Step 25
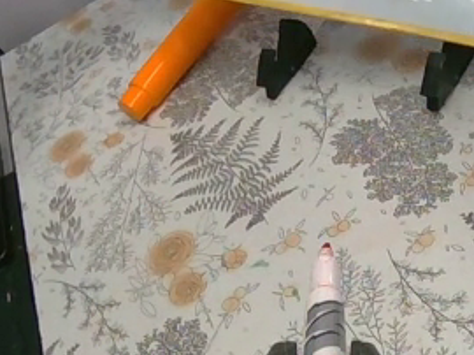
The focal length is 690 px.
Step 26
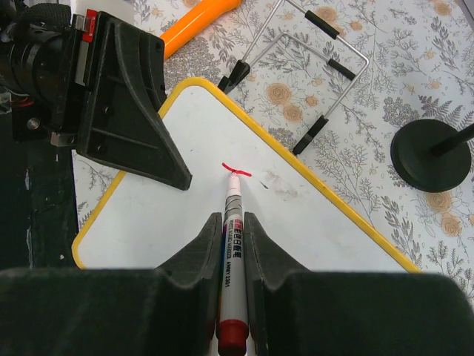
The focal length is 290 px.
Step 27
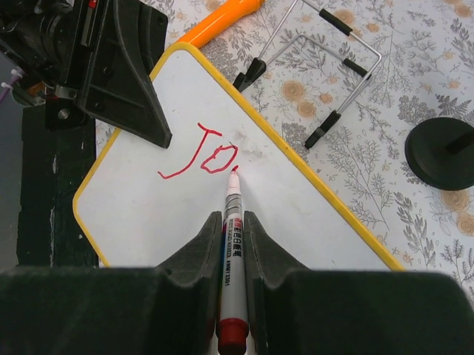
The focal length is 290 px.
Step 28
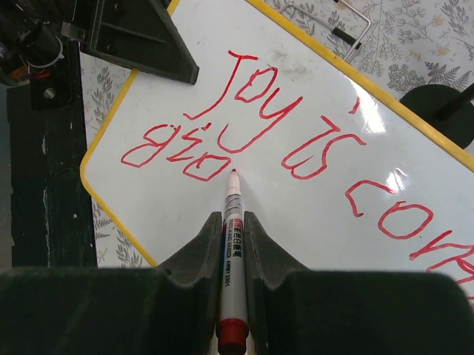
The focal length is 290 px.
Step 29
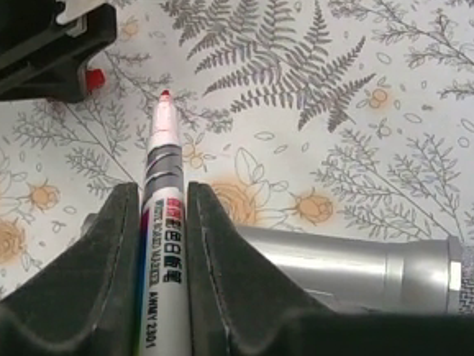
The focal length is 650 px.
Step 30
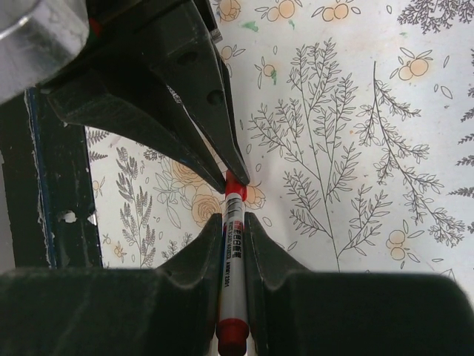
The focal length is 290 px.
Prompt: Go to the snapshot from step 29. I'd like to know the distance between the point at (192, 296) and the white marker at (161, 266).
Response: approx. 0.5 inches

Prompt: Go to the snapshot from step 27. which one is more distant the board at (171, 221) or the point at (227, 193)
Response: the board at (171, 221)

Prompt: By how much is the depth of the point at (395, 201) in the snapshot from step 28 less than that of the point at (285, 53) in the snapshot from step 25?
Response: 16.5 inches

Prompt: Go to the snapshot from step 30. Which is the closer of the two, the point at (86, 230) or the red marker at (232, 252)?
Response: the red marker at (232, 252)

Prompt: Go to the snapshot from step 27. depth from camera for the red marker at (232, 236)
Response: approx. 4.8 inches

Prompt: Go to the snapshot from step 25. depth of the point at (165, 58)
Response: approx. 25.8 inches

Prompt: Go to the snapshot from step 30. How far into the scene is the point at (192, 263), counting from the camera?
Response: approx. 3.3 inches

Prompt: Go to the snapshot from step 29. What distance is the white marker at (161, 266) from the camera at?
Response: approx. 4.8 inches

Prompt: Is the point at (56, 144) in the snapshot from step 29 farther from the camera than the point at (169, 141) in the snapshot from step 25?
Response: no

